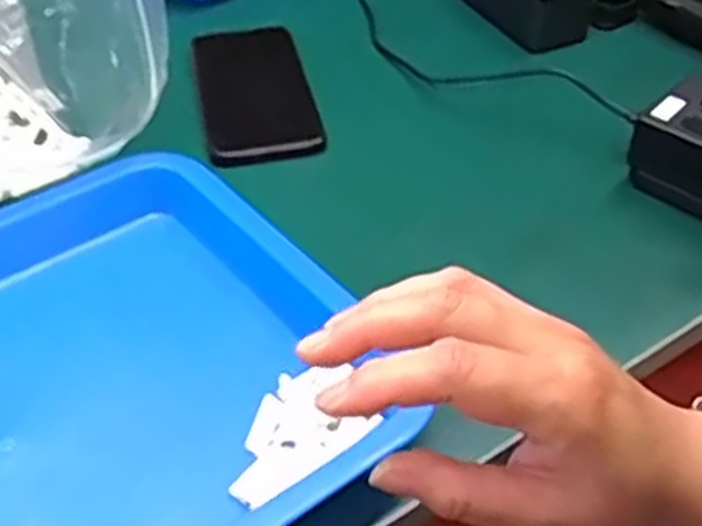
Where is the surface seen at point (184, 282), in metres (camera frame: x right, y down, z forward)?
(-0.092, 0.011, 0.522)

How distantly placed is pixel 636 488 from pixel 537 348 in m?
0.056

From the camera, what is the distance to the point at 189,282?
1.712 ft

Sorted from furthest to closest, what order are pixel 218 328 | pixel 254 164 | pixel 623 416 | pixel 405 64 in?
pixel 405 64 > pixel 254 164 > pixel 218 328 > pixel 623 416

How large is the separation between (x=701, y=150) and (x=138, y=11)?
34.5 cm

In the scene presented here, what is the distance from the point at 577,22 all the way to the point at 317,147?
25.0 cm

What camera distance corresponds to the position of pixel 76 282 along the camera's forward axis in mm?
527

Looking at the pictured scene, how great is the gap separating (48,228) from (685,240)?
0.369 metres

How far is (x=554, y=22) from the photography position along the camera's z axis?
2.323ft

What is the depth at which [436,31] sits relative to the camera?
0.705m

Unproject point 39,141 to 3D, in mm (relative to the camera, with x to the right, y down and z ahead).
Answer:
(-202, -79, 612)

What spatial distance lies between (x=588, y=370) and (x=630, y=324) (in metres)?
0.263

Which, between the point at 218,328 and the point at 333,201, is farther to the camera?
the point at 333,201

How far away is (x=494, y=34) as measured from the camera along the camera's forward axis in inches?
28.84

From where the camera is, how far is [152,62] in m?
0.569

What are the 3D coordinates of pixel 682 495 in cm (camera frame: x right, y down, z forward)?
(11.3, 7.9, 31.5)

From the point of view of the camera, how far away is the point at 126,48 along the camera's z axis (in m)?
0.581

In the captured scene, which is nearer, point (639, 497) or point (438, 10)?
point (639, 497)

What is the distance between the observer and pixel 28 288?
0.527 metres

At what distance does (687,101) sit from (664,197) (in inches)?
2.32

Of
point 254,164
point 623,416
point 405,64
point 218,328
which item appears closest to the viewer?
point 623,416

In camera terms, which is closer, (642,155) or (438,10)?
(642,155)

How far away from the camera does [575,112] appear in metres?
0.599
